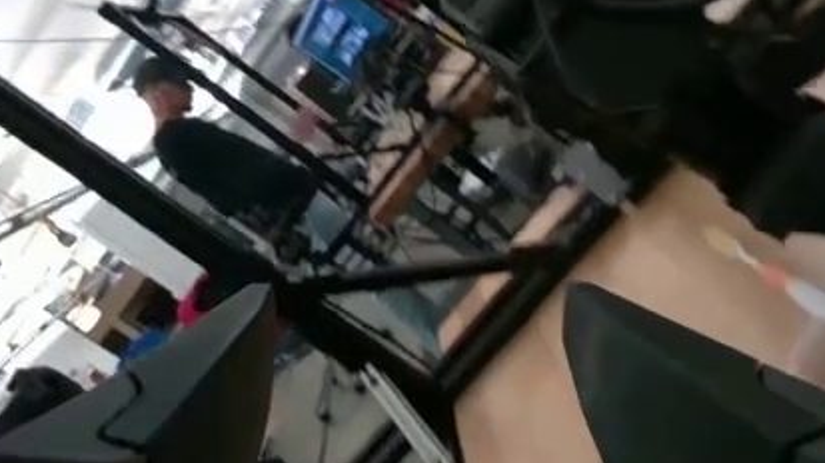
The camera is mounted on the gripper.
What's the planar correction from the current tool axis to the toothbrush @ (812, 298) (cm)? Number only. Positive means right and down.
(25.2, 13.0)
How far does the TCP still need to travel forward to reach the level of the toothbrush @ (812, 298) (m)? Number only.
0.241
